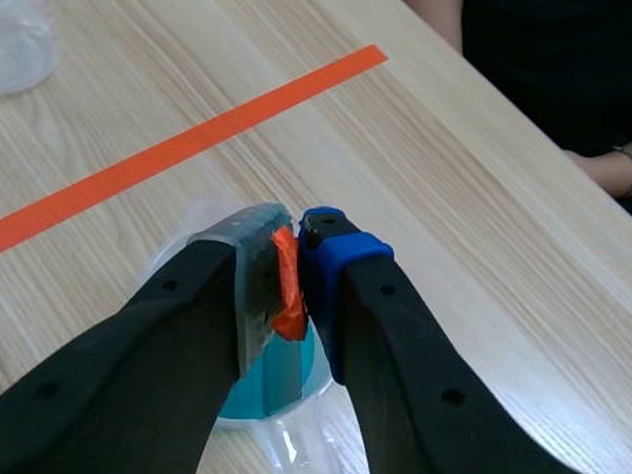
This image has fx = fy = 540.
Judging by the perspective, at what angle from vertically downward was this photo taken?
~28 degrees.

